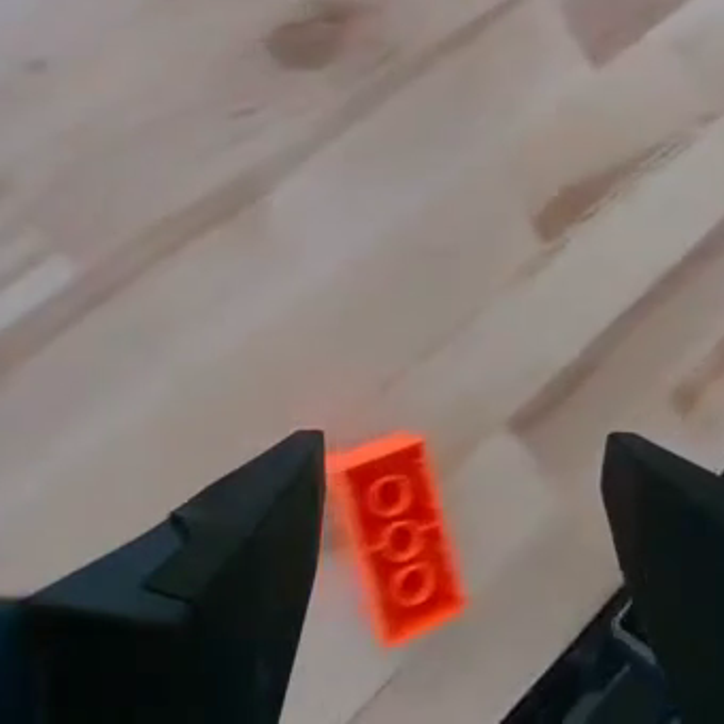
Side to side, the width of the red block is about 3.2 centimeters.
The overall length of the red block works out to 6.6 centimeters.
